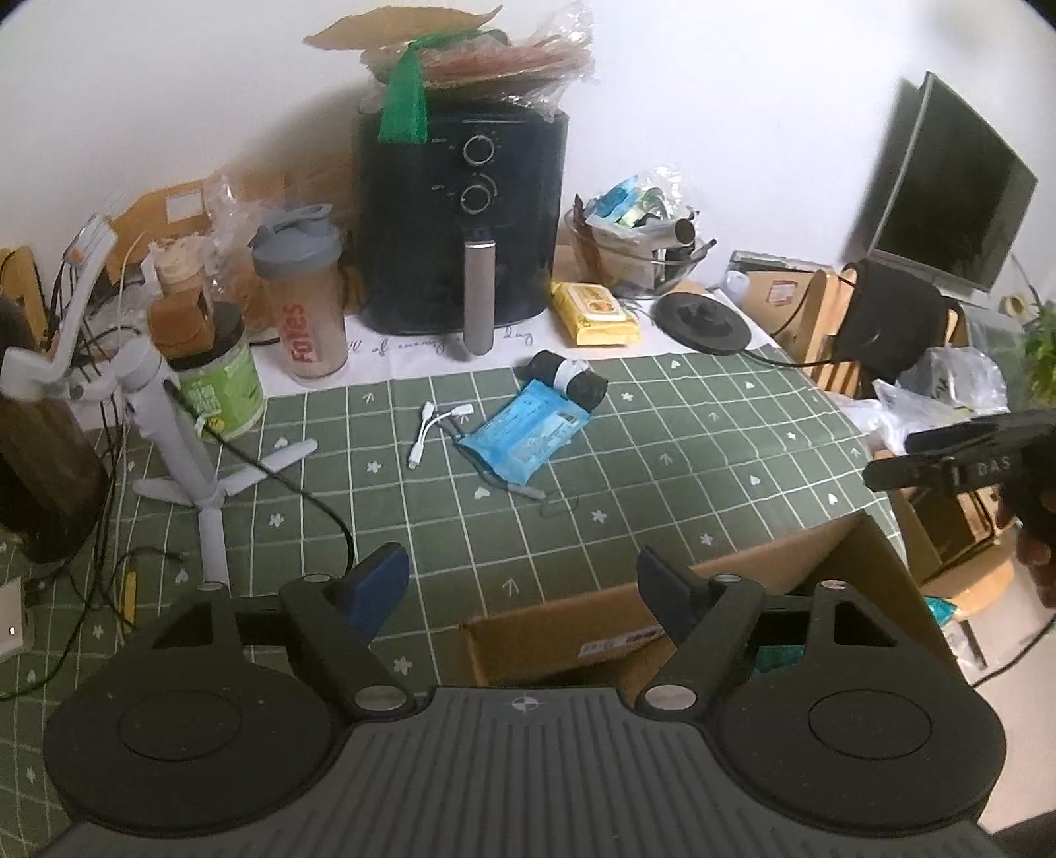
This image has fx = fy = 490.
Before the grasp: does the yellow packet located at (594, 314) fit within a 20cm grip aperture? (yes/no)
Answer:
Yes
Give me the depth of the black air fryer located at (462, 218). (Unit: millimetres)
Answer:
Around 481mm
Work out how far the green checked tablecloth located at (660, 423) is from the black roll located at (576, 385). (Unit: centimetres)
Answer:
Around 10.6cm
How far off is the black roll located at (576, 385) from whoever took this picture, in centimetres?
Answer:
Around 52.3cm
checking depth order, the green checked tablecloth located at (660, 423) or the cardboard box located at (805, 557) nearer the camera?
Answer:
The cardboard box
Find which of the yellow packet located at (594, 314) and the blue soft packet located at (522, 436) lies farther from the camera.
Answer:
The yellow packet
